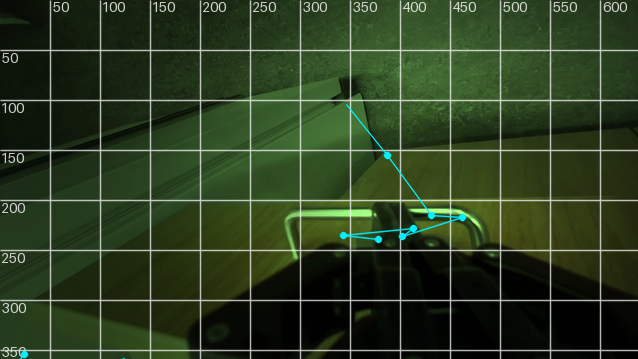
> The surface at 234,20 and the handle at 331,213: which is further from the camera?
The surface at 234,20
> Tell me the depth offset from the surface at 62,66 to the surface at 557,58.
-79.9 centimeters
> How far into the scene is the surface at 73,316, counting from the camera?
21.3 centimeters
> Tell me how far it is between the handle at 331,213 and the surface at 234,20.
103.7 centimeters
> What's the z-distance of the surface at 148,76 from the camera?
132.7 centimeters
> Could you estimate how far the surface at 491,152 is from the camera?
68.1 centimeters
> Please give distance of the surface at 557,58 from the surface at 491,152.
26.0 centimeters
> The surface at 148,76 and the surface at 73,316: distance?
129.5 centimeters
